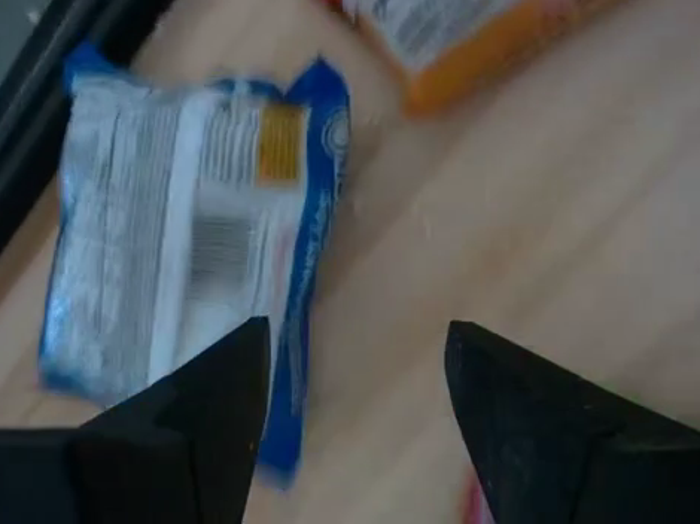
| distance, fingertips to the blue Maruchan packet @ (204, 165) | 6.9 cm. |
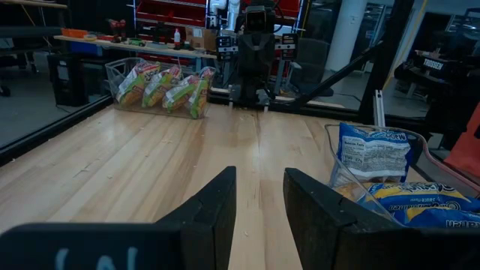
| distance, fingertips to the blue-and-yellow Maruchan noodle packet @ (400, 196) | 25.5 cm. |
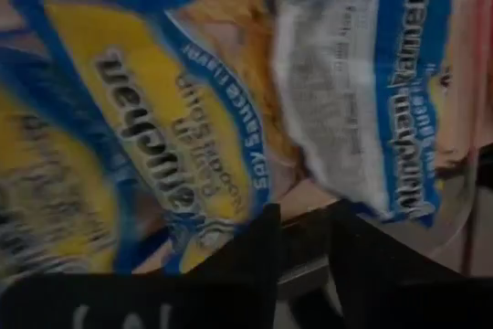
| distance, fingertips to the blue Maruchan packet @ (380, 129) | 5.5 cm. |
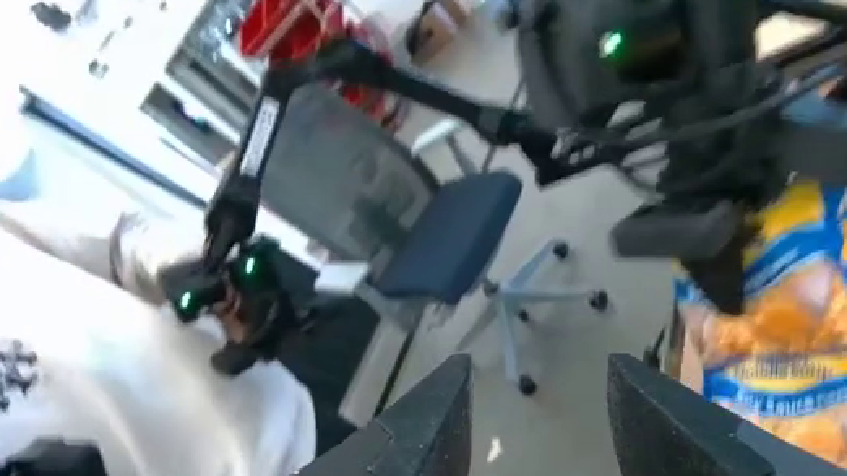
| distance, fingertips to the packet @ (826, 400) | 34.4 cm. |
